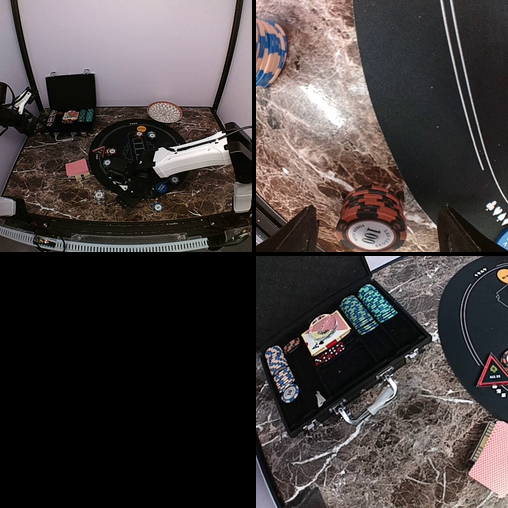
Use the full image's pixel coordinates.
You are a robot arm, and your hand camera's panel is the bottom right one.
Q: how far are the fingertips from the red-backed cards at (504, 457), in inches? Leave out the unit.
10.1
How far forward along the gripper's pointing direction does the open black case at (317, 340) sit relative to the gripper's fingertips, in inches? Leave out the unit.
14.1
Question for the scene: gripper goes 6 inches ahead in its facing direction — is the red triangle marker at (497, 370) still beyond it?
yes
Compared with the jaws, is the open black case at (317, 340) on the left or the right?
left
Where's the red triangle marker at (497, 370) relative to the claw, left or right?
right
